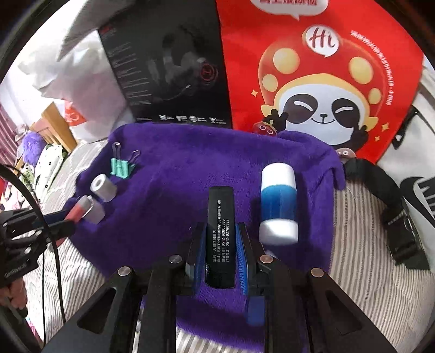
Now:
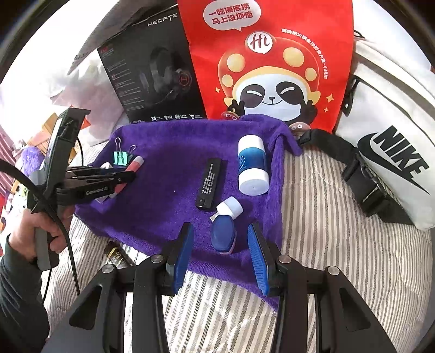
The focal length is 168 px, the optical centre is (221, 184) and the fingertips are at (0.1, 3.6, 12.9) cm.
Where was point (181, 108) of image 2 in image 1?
[200, 109]
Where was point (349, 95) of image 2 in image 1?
[403, 127]
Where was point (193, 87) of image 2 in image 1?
[219, 83]
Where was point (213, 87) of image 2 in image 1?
[248, 88]
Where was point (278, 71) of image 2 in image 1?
[339, 83]
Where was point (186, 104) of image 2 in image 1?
[206, 104]
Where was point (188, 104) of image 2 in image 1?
[209, 105]
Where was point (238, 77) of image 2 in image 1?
[286, 81]
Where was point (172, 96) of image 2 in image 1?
[189, 92]
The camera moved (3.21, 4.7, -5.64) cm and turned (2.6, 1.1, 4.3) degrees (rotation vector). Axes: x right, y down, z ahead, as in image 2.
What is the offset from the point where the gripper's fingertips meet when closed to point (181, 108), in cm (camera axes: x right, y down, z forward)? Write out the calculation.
In image 1: (200, 109)
Lens distortion: too large to triangulate
Depth ≈ 29.4 cm
Right of the camera ≈ -7.6 cm
Down from the camera ≈ -14.8 cm
From the fingertips = (right, down, depth) - fingertips = (-7.6, -14.8, 29.4) - (0.1, 3.6, 12.9) = (-7.7, -18.4, 16.5) cm
Would closing now pinch that exact spot? no
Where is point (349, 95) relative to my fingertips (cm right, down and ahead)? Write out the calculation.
In image 1: (403, 127)
Lens distortion: too large to triangulate
Depth ≈ 16.6 cm
Right of the camera ≈ 18.9 cm
Down from the camera ≈ -13.2 cm
From the fingertips = (right, down, depth) - fingertips = (18.9, -13.2, 16.6) - (0.1, 3.6, 12.9) = (18.8, -16.8, 3.7) cm
Would closing now pinch that exact spot? no
